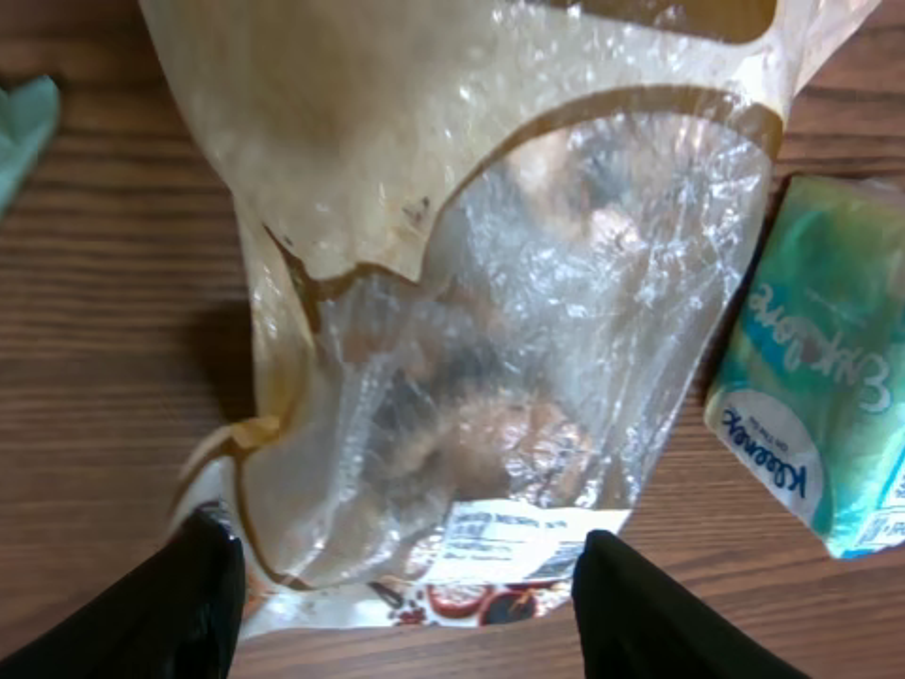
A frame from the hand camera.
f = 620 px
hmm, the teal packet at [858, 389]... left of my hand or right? Right.
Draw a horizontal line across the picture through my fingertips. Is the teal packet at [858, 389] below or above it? Above.
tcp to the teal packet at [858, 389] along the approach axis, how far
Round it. 4 centimetres.
